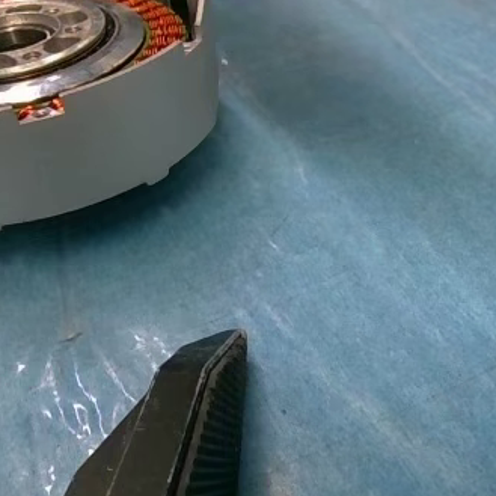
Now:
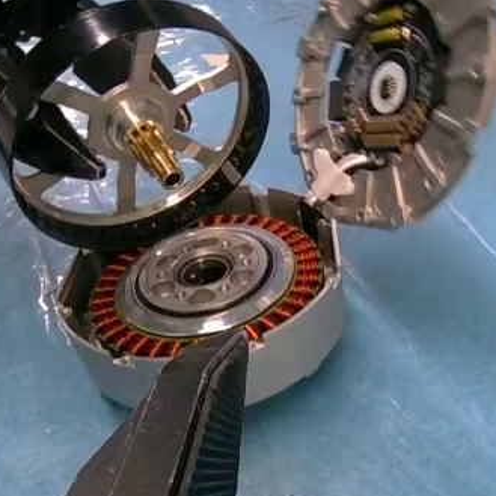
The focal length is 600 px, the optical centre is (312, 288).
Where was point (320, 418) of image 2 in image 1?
[150, 244]
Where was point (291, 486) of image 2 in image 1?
[84, 324]
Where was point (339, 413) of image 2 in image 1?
[180, 239]
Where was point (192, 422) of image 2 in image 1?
on the gripper
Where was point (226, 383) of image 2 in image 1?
on the gripper
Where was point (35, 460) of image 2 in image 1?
out of view
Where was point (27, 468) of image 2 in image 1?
out of view
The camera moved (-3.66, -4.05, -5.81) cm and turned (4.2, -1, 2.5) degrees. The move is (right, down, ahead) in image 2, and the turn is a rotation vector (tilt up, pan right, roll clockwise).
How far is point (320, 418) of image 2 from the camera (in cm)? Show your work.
In image 1: (150, 244)
Lens distortion: small
Without the rotation = (150, 244) rotated by (-4.2, 1, -2.5) degrees = (161, 295)
Shift in x = 161 - 320 = -159 px
Pixels from centre = 161 - 312 = -151 px
Depth = (focal length · move right - pixels from centre · move ahead) / shift = (600 · (-3.66) - (-151) · (-5.81)) / (-159) = (-2196 - 877.31) / (-159) = -3073.31 / (-159) = 19.3 cm
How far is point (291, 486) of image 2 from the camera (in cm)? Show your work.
In image 1: (84, 324)
Lens distortion: small
Without the rotation = (84, 324) rotated by (-4.2, 1, -2.5) degrees = (97, 378)
Shift in x = 97 - 291 = -194 px
Pixels from centre = 97 - 312 = -215 px
Depth = (focal length · move right - pixels from centre · move ahead) / shift = (600 · (-3.66) - (-215) · (-5.81)) / (-194) = (-2196 - 1249.15) / (-194) = -3445.15 / (-194) = 17.8 cm
